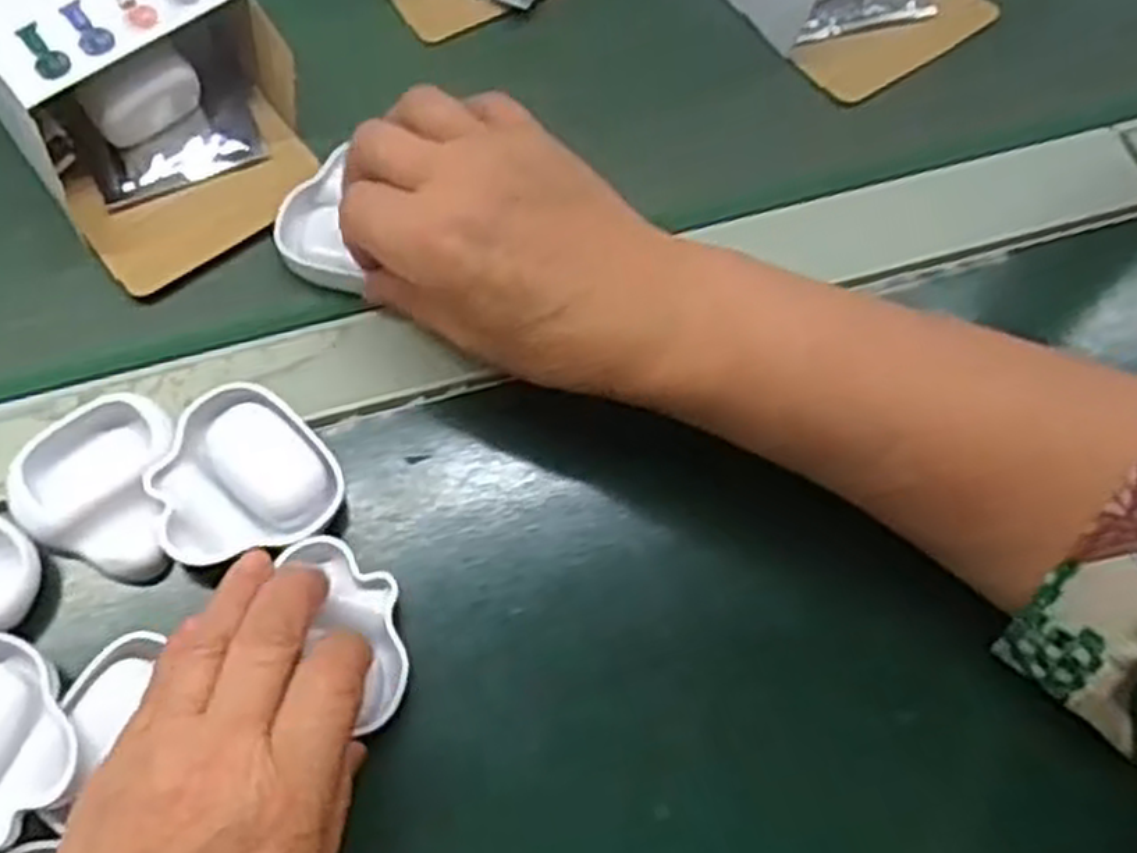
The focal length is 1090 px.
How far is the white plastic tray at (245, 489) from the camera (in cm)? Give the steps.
Endpoints: (154, 501), (330, 449)
Actual size ~ 6.4 cm
Size in pixels = sqrt((330 - 154)**2 + (501 - 449)**2) = 184 px
Distance = focal length * actual size / size in pixels = 1090 * 6.4 / 184 = 37.9 cm
